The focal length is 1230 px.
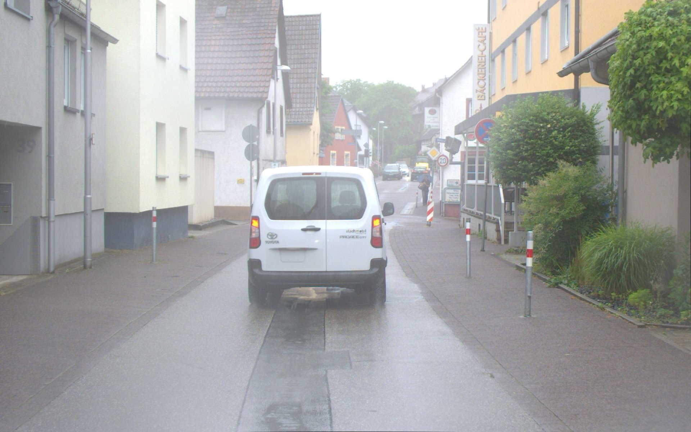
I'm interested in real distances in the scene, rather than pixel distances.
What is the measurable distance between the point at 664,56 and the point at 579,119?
12.0 m

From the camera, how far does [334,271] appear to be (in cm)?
1507

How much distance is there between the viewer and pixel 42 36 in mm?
19103

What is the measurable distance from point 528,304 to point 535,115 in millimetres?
10252

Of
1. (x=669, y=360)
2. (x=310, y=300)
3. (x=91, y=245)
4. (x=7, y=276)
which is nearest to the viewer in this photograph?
(x=669, y=360)

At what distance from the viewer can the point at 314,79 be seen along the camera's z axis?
68.5 meters

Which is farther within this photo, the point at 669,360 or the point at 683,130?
the point at 683,130

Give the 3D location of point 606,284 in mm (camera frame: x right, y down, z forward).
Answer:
(3599, 996, 16857)

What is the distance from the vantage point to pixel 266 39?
52.6 metres

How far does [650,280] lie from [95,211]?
32.4 ft

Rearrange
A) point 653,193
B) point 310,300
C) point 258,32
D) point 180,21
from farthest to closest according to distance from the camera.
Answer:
point 258,32
point 180,21
point 653,193
point 310,300

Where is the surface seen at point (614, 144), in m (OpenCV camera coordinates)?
(5.86, -1.45, 26.66)

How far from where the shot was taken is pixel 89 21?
2165 cm

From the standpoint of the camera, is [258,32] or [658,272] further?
[258,32]

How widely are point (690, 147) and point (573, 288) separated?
381 centimetres

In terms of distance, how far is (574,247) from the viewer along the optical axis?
754 inches

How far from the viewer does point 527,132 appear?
83.4 ft

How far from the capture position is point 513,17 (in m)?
42.8

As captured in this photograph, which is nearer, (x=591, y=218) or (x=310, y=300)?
(x=310, y=300)

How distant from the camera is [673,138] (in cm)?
1392

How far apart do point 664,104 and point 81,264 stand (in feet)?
39.8

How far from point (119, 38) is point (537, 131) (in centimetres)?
868

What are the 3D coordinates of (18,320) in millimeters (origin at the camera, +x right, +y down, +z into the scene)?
(-3684, 1234, 14009)
